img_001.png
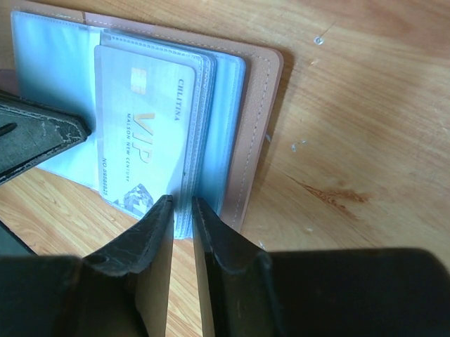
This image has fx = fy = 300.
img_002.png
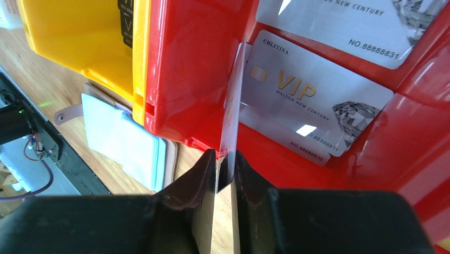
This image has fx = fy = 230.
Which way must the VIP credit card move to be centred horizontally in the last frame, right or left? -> left
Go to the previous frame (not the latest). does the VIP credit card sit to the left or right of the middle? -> left
